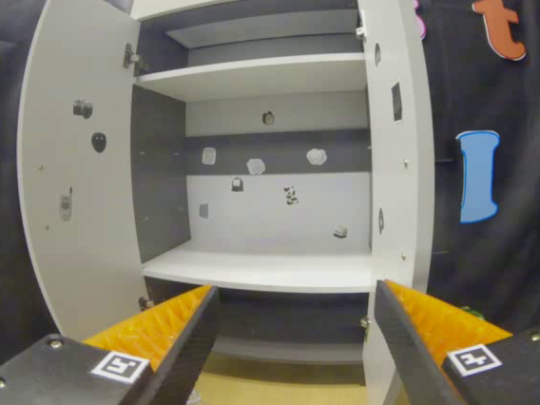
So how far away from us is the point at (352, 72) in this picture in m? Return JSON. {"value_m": 0.545}
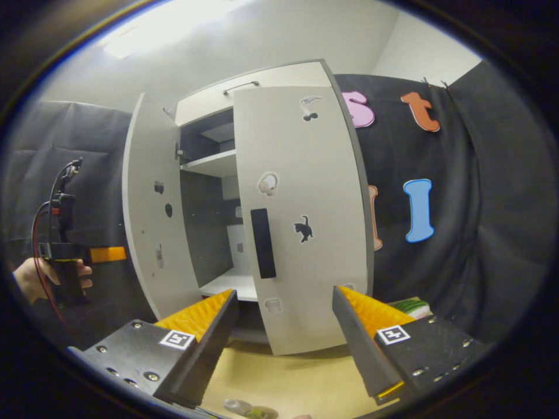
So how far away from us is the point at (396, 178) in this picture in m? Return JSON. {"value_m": 0.701}
